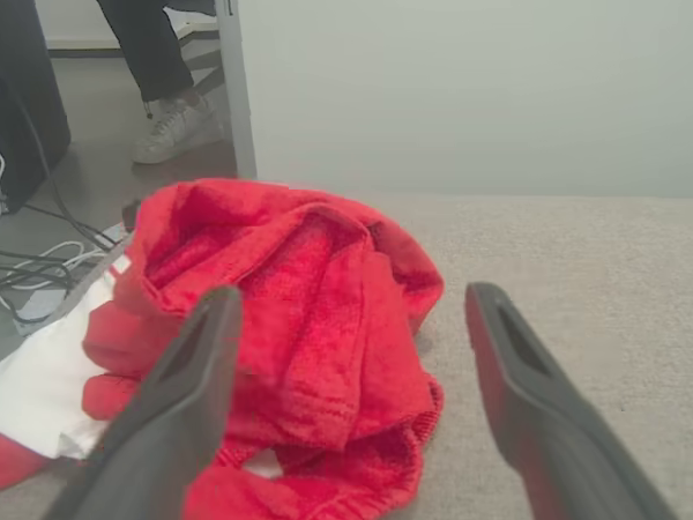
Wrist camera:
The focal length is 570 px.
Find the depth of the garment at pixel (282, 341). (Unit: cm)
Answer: Its depth is about 20.8 cm.
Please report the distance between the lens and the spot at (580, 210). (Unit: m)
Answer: Roughly 0.462 m from the viewpoint.
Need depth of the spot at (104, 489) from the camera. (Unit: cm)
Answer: Approximately 6.6 cm.
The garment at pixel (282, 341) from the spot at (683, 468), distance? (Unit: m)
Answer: 0.180 m or so.
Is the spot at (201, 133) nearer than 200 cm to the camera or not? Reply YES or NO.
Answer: YES
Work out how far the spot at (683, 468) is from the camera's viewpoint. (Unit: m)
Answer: 0.236 m or so.
